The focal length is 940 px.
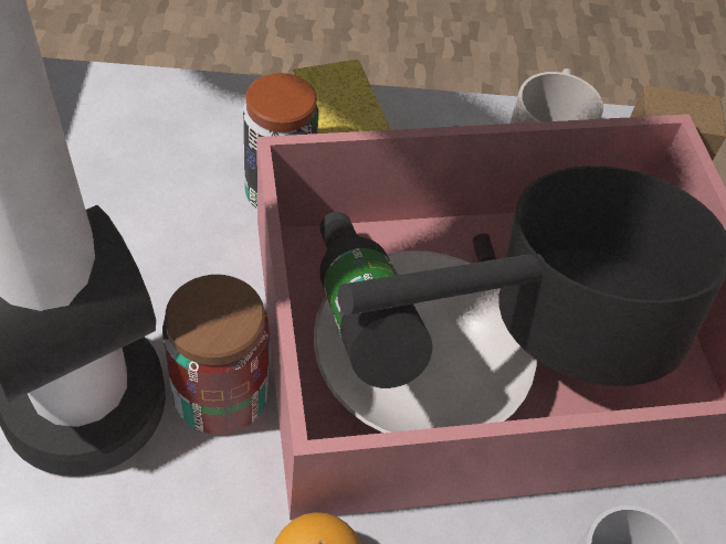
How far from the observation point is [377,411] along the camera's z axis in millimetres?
783

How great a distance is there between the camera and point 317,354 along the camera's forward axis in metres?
0.774

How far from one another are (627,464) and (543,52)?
1.715 meters

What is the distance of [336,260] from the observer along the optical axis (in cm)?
75.3

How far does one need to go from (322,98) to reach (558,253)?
290 millimetres

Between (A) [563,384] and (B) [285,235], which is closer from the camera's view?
(A) [563,384]

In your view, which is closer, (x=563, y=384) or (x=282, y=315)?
(x=282, y=315)

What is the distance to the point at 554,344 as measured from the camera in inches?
29.35

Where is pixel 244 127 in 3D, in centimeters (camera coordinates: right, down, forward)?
(-10.7, -13.1, 84.1)

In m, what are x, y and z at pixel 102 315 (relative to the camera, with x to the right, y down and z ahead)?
(-0.175, 0.029, 0.625)

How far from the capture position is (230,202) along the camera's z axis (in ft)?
3.015

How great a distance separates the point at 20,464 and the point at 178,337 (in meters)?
0.187

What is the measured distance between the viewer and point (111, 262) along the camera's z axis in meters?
0.626

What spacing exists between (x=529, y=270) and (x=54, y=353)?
1.139ft

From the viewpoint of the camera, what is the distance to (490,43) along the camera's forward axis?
2.299 meters

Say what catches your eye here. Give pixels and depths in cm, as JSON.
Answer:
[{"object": "cylinder", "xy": [483, 247], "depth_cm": 88.8}, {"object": "bottle", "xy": [377, 333], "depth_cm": 65.9}, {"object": "pot", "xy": [600, 252], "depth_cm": 86.9}, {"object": "jar", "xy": [217, 353], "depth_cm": 67.4}]

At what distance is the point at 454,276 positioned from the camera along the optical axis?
0.674 metres

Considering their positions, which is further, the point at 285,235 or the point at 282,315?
the point at 285,235
